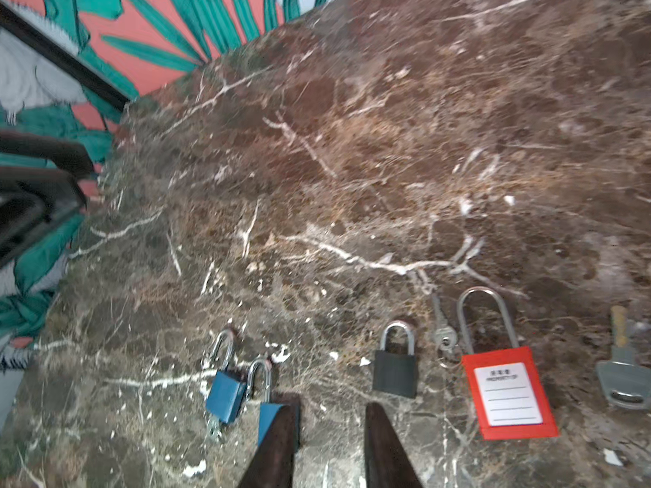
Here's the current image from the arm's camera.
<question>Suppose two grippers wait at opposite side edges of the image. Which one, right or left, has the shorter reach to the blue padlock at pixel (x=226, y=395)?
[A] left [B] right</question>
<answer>A</answer>
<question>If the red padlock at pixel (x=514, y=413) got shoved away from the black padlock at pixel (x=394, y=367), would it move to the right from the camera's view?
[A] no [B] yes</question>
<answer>B</answer>
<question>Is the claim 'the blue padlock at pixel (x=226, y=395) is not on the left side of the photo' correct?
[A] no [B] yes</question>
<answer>A</answer>
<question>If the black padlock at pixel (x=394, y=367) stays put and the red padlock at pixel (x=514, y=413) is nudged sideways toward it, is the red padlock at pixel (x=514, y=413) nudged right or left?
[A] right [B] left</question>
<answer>B</answer>
